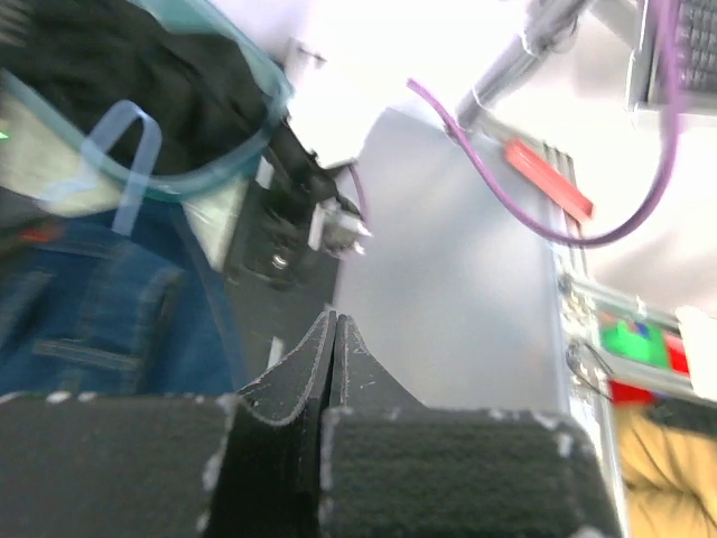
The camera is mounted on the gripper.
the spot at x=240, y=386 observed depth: 18 in
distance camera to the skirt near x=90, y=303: 12 in
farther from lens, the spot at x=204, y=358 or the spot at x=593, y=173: the spot at x=593, y=173
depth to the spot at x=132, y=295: 12 in
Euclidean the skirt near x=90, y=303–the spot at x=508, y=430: 13 in
